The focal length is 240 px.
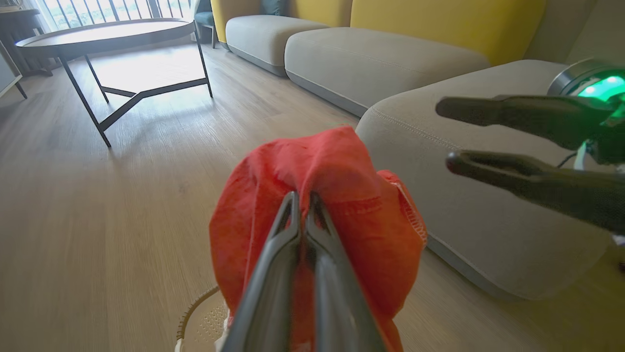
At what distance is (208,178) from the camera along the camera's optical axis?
37.31 inches

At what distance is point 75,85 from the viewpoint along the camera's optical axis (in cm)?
93.1

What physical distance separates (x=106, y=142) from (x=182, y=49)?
2025 millimetres

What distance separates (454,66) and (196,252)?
115.9 cm

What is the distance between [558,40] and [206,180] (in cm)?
177.6

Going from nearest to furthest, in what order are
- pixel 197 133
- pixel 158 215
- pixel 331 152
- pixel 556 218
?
pixel 331 152 < pixel 556 218 < pixel 158 215 < pixel 197 133

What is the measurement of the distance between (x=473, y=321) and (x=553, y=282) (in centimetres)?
19.5

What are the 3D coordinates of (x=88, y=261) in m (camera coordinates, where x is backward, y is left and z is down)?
(-0.669, 0.642, 0.271)

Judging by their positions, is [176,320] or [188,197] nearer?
[176,320]

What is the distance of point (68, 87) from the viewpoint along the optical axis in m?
1.791

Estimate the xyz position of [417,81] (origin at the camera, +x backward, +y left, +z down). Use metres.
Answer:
(-0.911, -0.416, -0.333)

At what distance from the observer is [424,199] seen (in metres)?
0.564

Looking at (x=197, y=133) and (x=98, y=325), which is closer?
(x=98, y=325)

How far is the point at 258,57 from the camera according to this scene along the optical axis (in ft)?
6.394

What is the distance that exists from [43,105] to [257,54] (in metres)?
1.526

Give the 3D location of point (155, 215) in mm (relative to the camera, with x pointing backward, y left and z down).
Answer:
(-802, 522, 162)

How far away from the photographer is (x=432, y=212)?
1.816 ft

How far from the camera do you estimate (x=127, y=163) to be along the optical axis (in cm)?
103.5

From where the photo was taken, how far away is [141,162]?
3.413 feet

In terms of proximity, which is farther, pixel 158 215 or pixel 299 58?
pixel 299 58

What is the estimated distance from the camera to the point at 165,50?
8.606 ft

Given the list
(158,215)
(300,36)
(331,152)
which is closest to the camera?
(331,152)

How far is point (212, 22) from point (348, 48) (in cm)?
226.8
